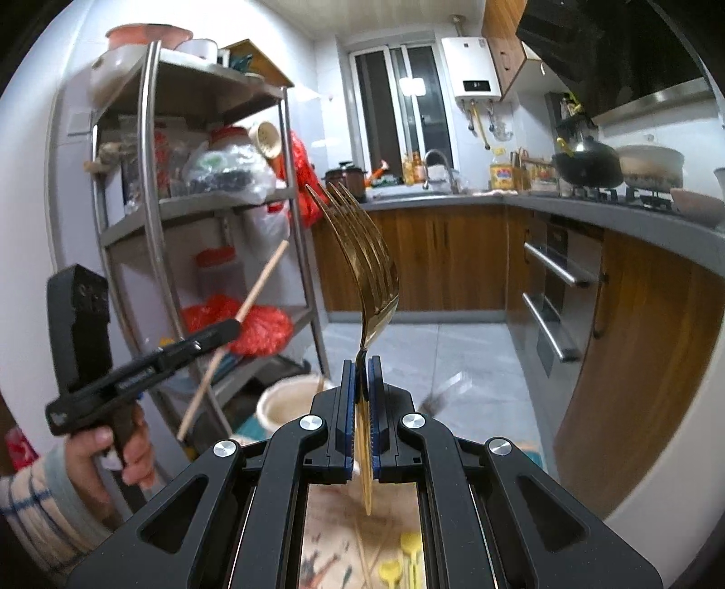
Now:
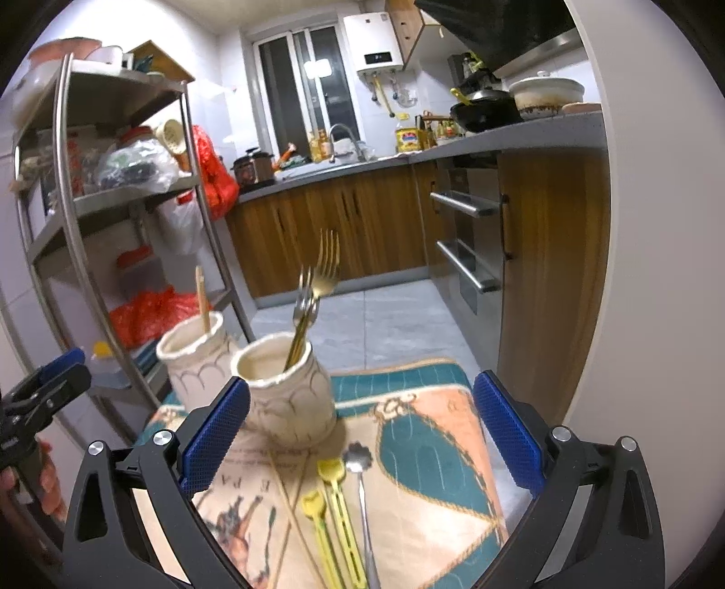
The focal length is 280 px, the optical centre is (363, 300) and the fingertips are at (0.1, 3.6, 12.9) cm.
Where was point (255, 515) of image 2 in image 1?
[331, 571]
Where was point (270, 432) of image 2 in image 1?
[354, 497]
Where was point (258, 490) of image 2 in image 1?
[337, 548]
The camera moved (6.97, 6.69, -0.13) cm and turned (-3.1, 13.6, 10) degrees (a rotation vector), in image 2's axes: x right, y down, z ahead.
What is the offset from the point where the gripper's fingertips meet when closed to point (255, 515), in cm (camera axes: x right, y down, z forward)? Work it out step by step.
In image 1: (331, 571)
Lens distortion: too large to triangulate
Depth by eye ≈ 18.2 cm
Right of the camera ≈ -9.7 cm
Down from the camera ≈ 19.4 cm
Offset = (right, down, depth) − fingertips = (-9.7, 19.4, 18.2) − (0.1, 3.6, 12.9) = (-9.8, 15.8, 5.3) cm
If I closed now, would that point be between the fingertips? no
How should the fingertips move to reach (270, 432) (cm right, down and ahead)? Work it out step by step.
In image 1: (354, 497)
Lens distortion: too large to triangulate
Depth by eye ≈ 23.0 cm
Right of the camera ≈ -8.7 cm
Down from the camera ≈ 12.4 cm
Offset = (right, down, depth) − fingertips = (-8.7, 12.4, 23.0) − (0.1, 3.6, 12.9) = (-8.8, 8.8, 10.1) cm
If I closed now, would that point be between the fingertips? no
